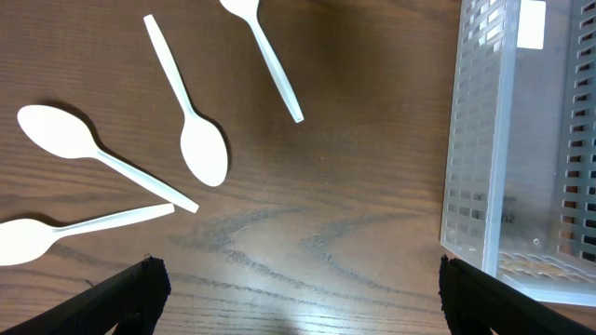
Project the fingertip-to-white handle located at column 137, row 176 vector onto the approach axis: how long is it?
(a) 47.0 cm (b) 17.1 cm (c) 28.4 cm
(b) 17.1 cm

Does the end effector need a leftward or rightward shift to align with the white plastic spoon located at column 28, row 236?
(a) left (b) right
(a) left

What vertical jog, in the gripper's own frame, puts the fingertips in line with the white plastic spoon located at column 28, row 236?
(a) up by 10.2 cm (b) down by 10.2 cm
(b) down by 10.2 cm

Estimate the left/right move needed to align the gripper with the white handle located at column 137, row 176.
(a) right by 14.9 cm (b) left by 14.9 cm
(b) left by 14.9 cm

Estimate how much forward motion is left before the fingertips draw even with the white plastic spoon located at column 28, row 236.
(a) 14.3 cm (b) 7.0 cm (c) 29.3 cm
(a) 14.3 cm

